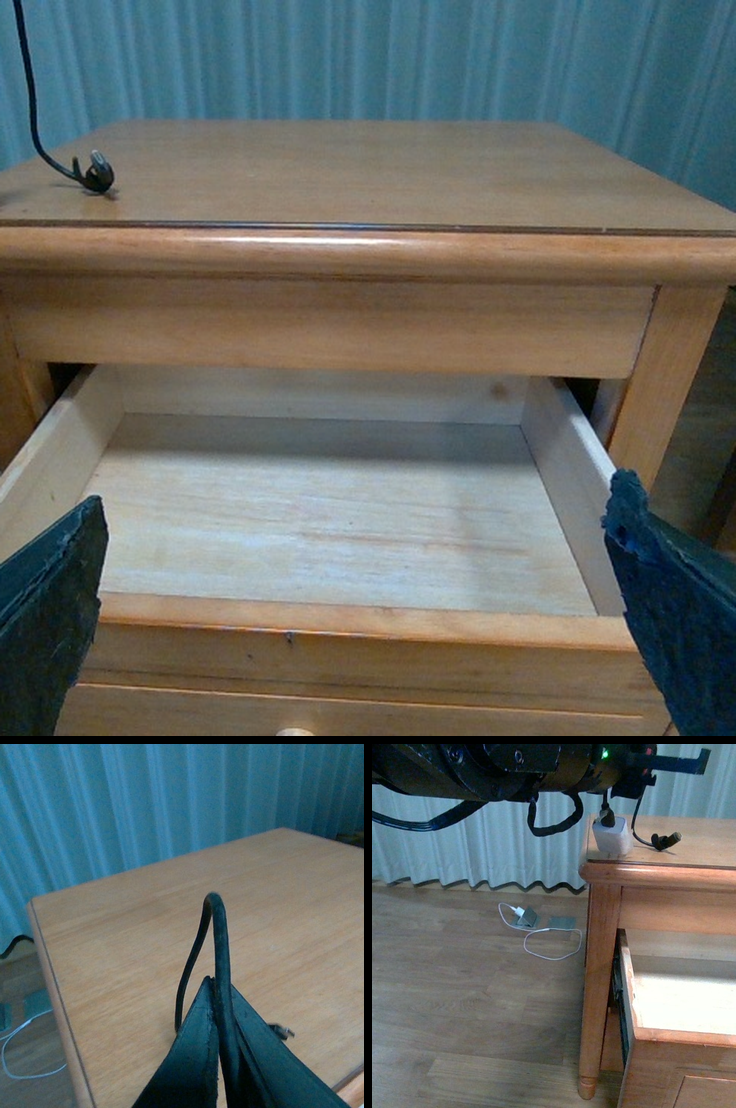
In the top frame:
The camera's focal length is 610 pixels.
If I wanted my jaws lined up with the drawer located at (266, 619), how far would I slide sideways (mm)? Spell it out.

Left: nineteen millimetres

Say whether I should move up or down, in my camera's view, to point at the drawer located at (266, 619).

Down

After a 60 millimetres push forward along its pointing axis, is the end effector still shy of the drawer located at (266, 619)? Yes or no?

Yes

